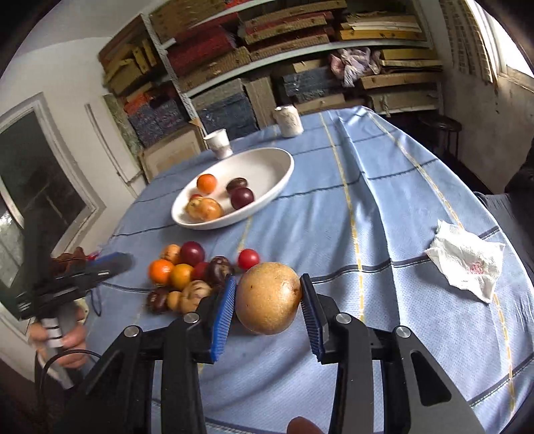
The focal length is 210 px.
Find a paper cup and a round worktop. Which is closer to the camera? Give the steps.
Paper cup: at (219, 143), depth ≈ 57.4 cm
Round worktop: at (383, 207), depth ≈ 24.3 cm
Depths: 24.3 < 57.4
Answer: round worktop
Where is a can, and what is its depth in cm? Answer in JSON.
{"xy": [288, 120], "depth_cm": 50.6}
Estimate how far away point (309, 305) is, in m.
0.095
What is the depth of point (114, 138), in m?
1.212
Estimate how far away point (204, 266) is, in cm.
24.3
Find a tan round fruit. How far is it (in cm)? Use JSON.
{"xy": [270, 302], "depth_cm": 11.3}
